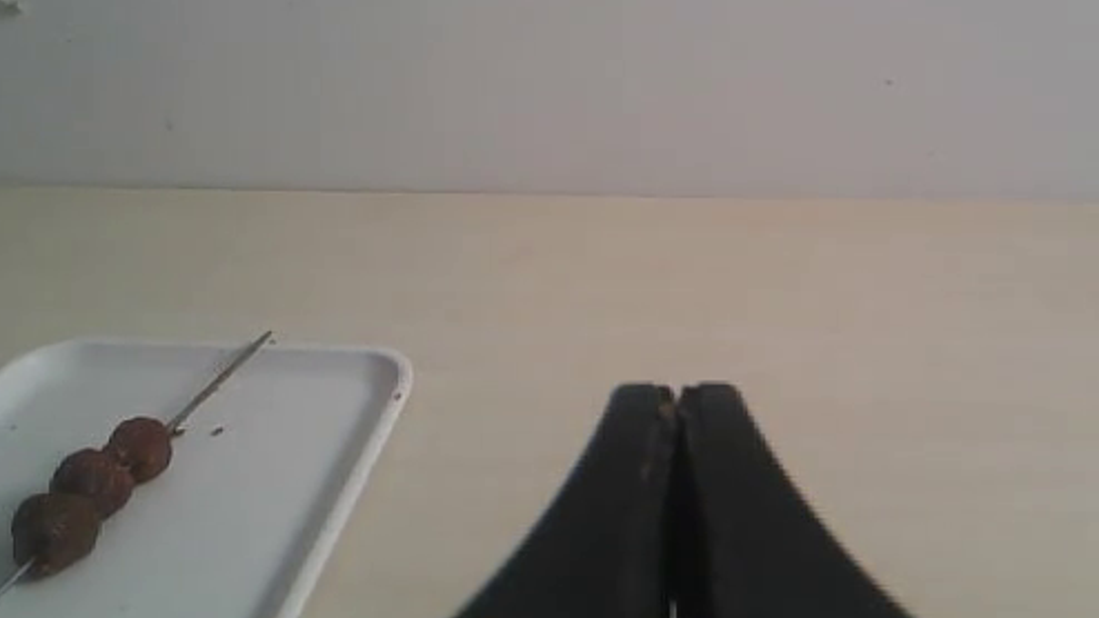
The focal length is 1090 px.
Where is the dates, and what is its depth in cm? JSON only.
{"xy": [92, 485], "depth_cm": 41.3}
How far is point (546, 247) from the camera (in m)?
0.611
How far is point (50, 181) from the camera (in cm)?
71.6
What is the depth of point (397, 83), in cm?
67.8
